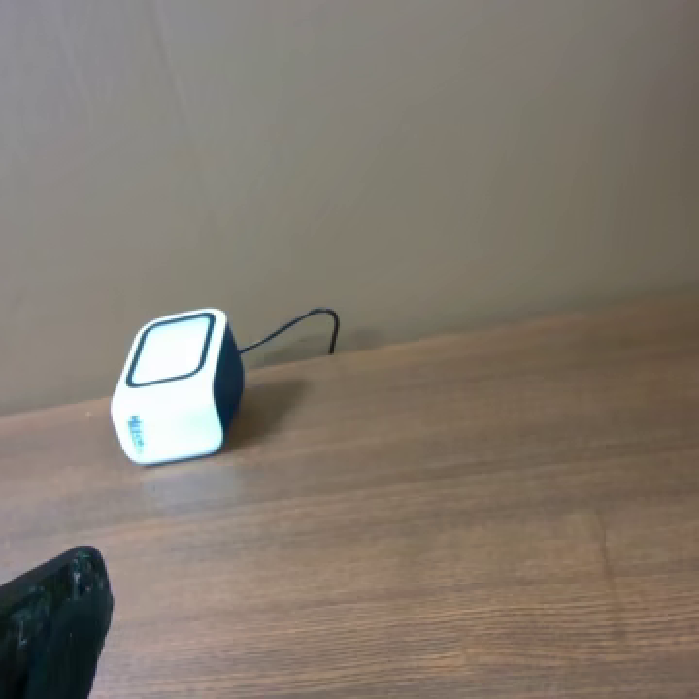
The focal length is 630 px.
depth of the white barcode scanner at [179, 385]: 0.508 meters
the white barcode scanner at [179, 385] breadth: 0.113 meters
